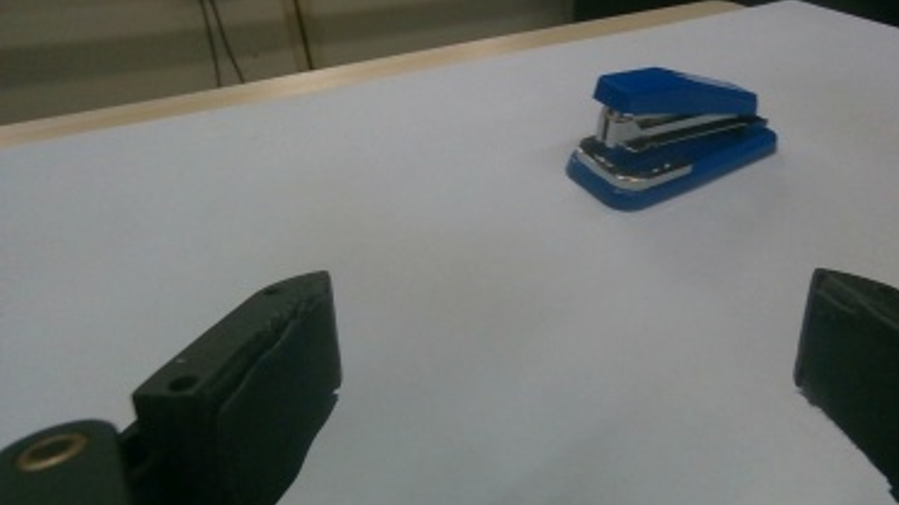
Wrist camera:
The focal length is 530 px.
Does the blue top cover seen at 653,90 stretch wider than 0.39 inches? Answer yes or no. yes
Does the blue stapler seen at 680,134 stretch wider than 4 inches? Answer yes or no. no
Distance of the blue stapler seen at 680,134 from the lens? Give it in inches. ~11 inches
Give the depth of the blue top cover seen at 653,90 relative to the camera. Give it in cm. ~26 centimeters
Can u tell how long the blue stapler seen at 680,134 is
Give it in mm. ~110 millimeters
